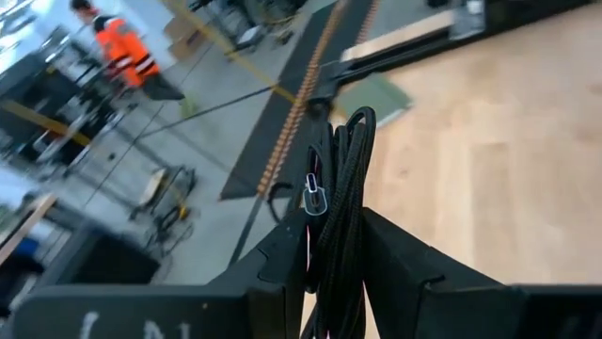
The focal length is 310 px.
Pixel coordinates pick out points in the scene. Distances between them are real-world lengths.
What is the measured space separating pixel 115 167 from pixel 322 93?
287.6cm

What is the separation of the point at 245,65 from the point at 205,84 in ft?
2.691

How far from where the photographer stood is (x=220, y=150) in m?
2.951

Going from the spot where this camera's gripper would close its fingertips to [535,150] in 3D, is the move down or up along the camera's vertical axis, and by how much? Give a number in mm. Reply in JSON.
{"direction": "up", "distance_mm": 49}

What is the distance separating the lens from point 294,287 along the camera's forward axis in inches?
2.83

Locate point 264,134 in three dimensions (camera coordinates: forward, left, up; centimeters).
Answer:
(265.1, 33.6, 32.9)

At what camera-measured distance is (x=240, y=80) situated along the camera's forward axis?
3903mm

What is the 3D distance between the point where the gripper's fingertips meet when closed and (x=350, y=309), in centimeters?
2.8

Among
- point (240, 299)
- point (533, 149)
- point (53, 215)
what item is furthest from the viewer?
point (53, 215)

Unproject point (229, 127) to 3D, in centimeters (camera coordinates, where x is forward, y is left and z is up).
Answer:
(318.4, 77.7, 46.5)

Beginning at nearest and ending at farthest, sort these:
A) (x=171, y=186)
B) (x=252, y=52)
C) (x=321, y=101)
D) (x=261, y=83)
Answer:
1. (x=321, y=101)
2. (x=171, y=186)
3. (x=261, y=83)
4. (x=252, y=52)

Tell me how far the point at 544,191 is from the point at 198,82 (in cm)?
520.2

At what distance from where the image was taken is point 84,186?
2444mm

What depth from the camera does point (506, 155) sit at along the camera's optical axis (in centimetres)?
43.6

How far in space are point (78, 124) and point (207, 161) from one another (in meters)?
1.267

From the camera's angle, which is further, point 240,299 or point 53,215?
point 53,215

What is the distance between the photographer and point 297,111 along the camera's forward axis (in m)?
2.590

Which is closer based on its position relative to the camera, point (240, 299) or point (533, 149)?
point (240, 299)

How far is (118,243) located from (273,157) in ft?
3.782

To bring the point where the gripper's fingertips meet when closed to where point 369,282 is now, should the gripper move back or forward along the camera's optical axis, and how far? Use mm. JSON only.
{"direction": "back", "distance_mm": 20}

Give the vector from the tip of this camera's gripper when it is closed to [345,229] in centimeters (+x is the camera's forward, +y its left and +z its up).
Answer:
(-1.4, -0.3, 0.1)

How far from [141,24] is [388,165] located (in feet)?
19.697

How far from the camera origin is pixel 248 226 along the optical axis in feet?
6.501

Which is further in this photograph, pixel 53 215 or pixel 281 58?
pixel 281 58

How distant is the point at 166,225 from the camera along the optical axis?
2384 millimetres

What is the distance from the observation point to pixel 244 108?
128.91 inches

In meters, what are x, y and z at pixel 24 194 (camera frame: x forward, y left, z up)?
(1.825, 1.685, -0.135)
